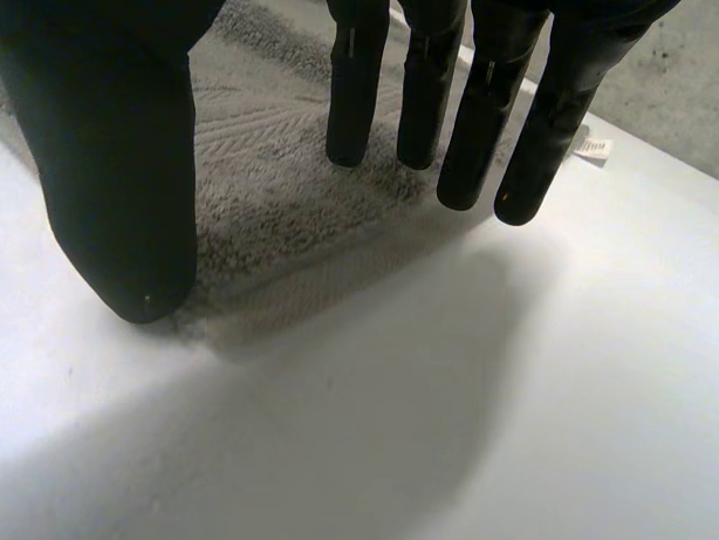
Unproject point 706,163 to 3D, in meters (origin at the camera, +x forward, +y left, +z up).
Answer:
(0.473, -0.356, 0.109)

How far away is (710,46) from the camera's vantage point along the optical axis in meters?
0.443

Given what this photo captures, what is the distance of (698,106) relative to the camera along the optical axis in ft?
1.516

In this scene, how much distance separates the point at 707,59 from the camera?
1.465 ft

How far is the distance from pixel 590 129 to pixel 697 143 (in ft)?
0.349

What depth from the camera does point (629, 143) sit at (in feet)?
1.534

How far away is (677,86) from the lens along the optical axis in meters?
0.467

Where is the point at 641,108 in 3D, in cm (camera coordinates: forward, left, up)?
(49.1, -30.1, 17.3)

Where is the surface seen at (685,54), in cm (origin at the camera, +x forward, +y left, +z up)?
(45.6, -32.3, 21.4)

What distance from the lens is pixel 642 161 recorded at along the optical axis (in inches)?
17.52

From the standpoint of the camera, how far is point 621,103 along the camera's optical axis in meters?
0.501

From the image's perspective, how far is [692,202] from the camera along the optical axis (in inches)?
16.35

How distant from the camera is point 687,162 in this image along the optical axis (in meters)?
0.482
